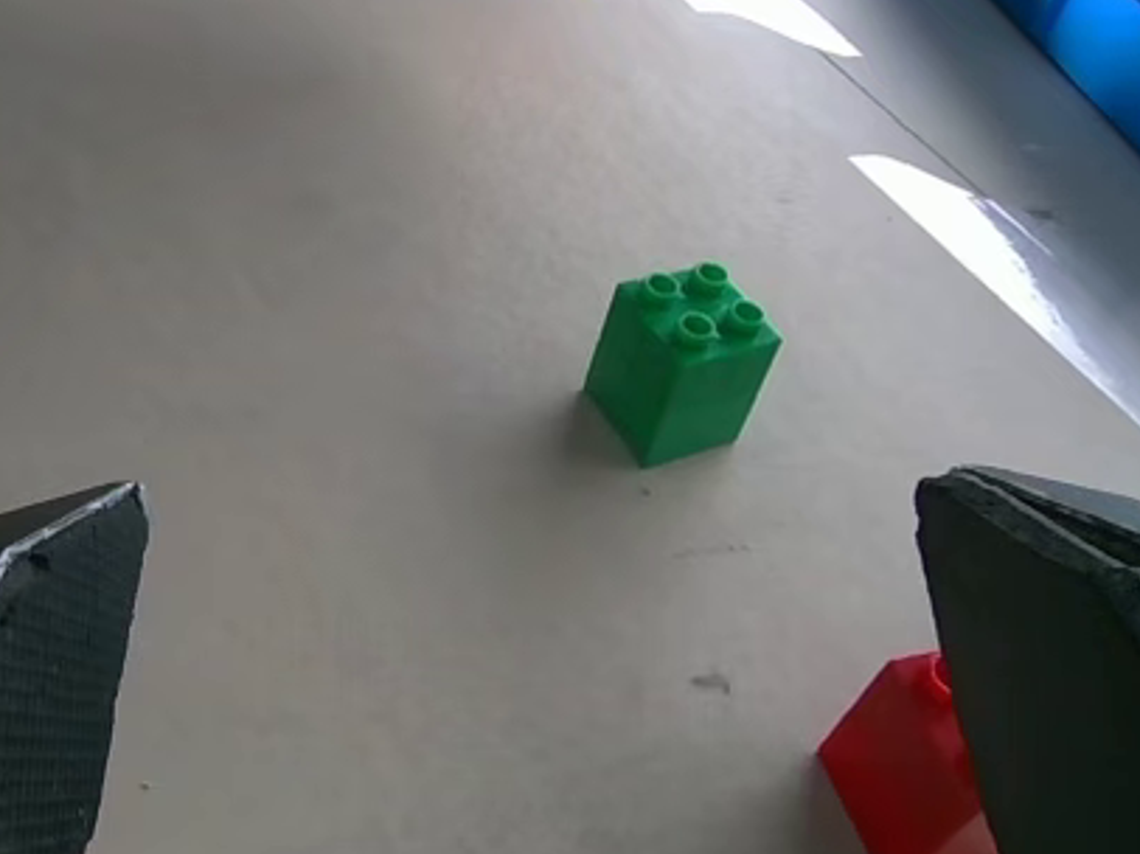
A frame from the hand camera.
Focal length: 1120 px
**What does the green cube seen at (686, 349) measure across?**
4.5 cm

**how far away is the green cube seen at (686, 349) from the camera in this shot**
26.0 cm

